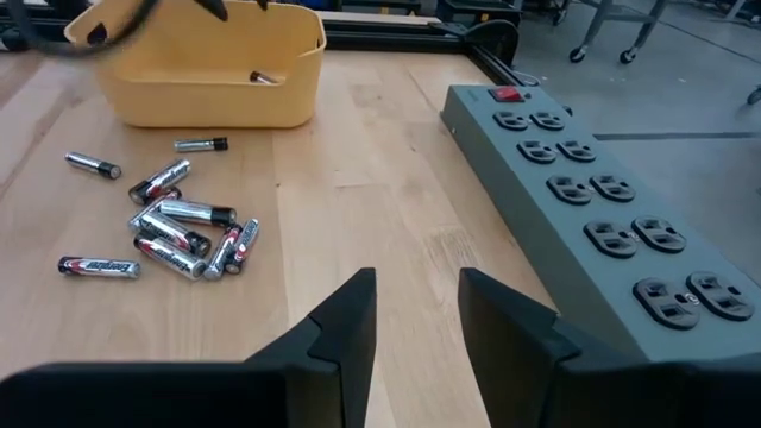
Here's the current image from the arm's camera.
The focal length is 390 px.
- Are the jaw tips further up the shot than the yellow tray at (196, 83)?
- No
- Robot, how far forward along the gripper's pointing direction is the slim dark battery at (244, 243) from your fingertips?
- About 13.5 cm
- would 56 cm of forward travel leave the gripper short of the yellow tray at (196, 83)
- No
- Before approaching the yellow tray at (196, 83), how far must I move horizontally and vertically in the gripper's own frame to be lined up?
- Left: 16.6 cm, up: 4.7 cm
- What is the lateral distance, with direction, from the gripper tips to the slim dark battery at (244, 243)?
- Left: 10.2 cm
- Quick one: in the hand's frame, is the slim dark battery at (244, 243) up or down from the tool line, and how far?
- Down: 4.9 cm
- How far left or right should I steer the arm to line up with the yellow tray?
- Left: 16.6 cm
